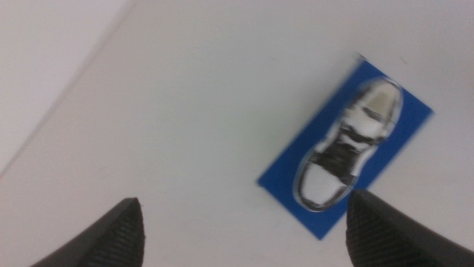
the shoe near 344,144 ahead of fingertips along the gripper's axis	205 mm
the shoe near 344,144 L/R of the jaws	Right
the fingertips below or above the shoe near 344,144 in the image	Below
